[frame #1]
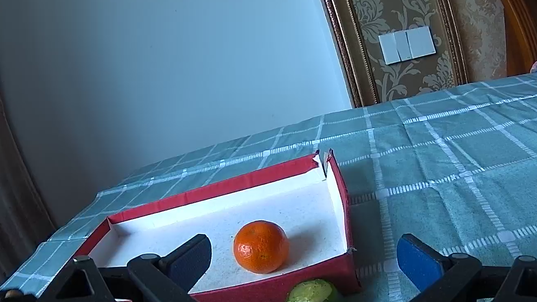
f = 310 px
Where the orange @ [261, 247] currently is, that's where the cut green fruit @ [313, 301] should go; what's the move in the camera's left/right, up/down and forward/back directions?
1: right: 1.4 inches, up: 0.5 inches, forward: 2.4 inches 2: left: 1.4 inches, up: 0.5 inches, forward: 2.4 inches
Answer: 2
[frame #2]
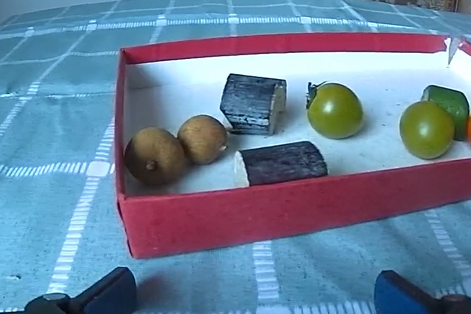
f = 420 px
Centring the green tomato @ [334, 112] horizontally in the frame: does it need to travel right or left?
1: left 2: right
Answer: 1
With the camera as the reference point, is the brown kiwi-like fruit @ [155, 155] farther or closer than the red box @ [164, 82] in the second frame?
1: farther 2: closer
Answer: 2
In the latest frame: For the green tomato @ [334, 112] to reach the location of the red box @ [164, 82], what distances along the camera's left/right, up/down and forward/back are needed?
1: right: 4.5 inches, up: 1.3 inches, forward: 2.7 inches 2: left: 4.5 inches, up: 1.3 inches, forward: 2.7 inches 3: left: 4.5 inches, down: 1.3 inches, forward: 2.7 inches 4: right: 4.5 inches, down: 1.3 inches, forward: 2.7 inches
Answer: 2
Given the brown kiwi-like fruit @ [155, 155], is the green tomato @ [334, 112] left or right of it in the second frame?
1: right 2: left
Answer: 1
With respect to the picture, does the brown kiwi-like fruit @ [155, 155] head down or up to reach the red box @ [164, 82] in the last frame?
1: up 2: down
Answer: 1
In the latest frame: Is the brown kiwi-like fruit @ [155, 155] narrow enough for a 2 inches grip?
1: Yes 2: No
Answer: 1
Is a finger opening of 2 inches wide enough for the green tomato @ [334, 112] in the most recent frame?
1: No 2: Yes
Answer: 2
